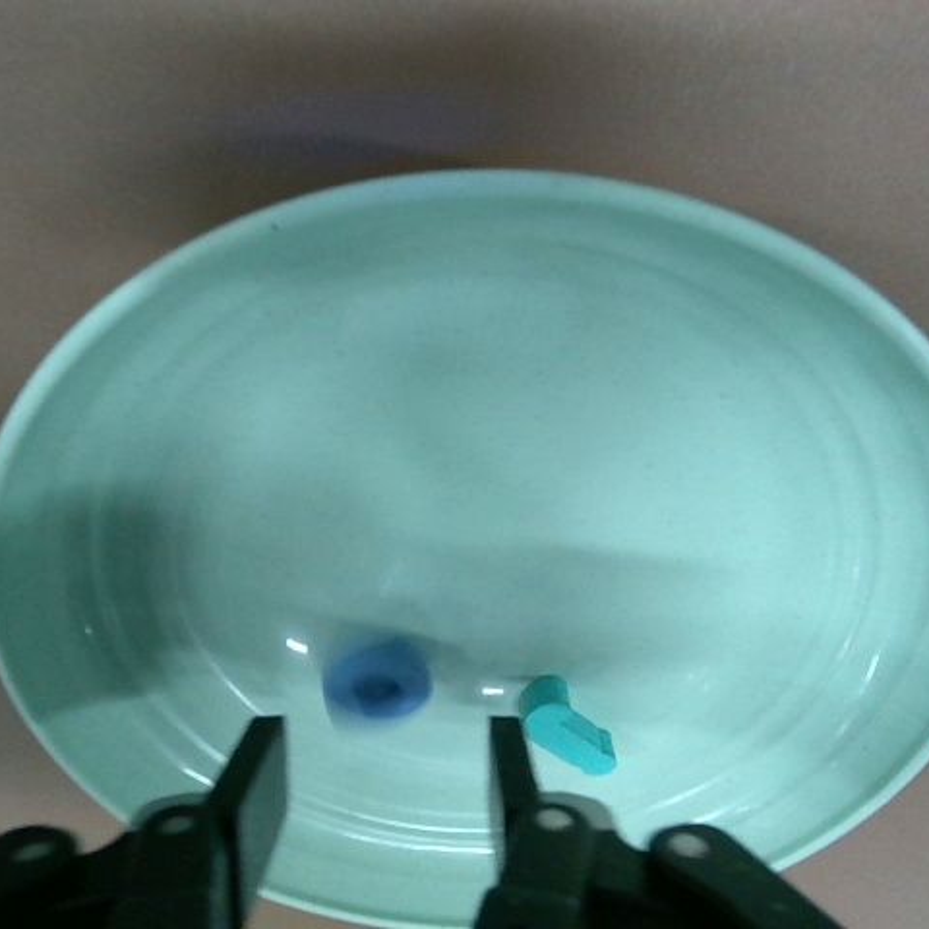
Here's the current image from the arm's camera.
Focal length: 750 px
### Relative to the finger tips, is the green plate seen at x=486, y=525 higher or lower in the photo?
Higher.

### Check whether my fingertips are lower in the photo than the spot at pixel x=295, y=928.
No.

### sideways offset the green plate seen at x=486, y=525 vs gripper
Right 2.2 cm.

